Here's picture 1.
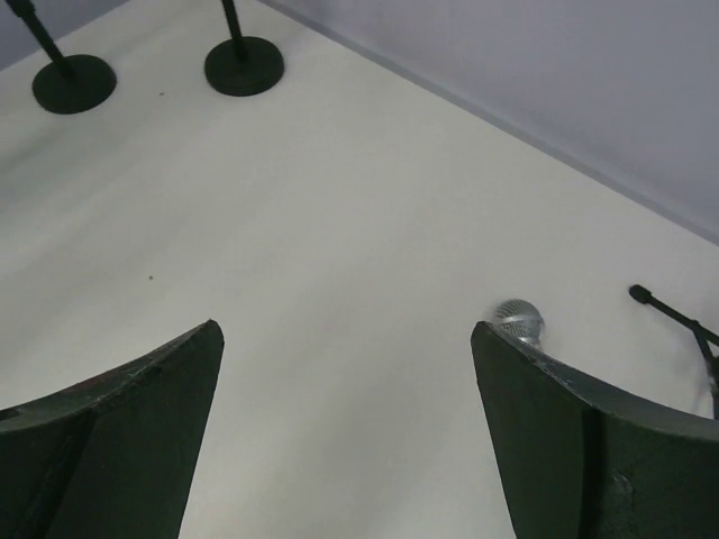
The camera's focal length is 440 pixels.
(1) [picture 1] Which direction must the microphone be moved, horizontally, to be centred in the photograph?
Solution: Left.
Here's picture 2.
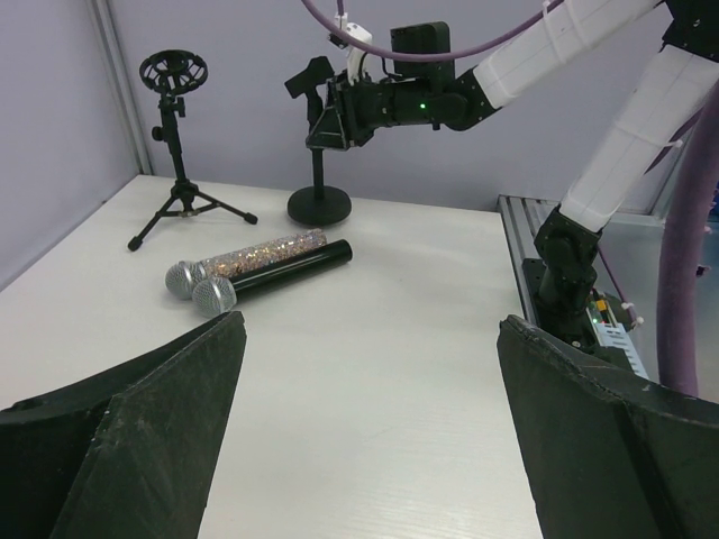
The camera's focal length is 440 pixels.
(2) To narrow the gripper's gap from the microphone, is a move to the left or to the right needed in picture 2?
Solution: Left.
